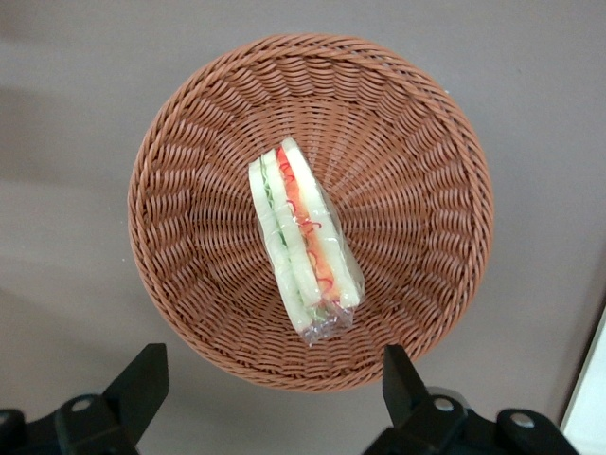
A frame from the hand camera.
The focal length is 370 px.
Question: Looking at this photo directly, which side of the picture is the reddish-brown wicker basket at pixel (x=190, y=191) on, left or right?
Answer: left

Question: To slide the reddish-brown wicker basket at pixel (x=190, y=191) toward the centre of the photo, which side of it should I push, left or right?
Answer: left

